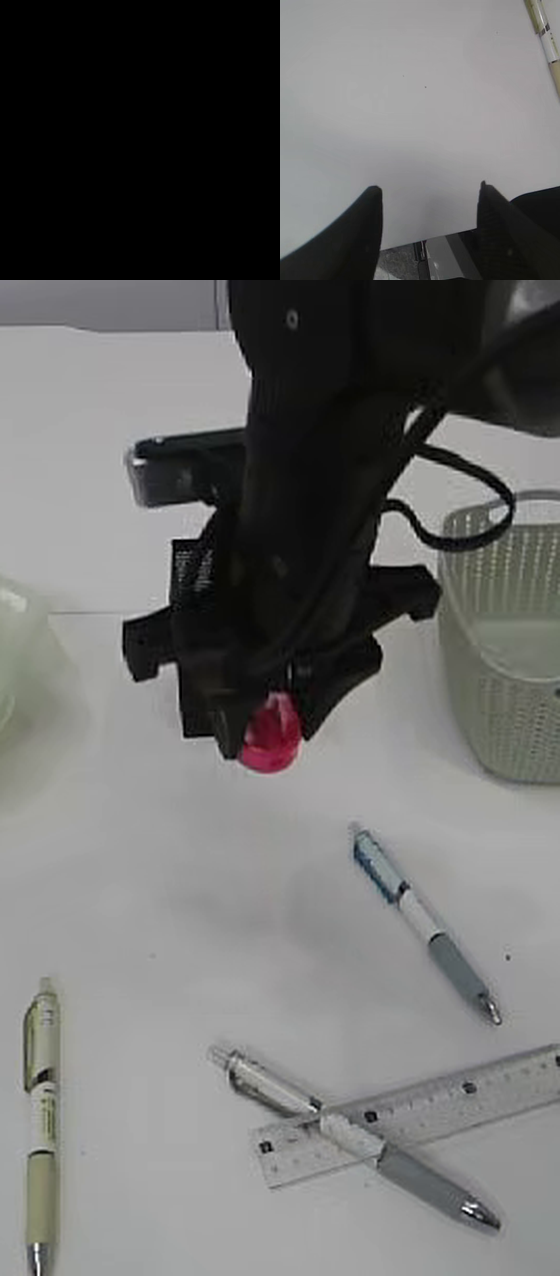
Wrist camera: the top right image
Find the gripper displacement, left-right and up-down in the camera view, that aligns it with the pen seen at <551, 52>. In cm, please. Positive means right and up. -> (+12.9, +3.9)
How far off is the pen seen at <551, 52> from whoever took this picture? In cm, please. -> 30.7
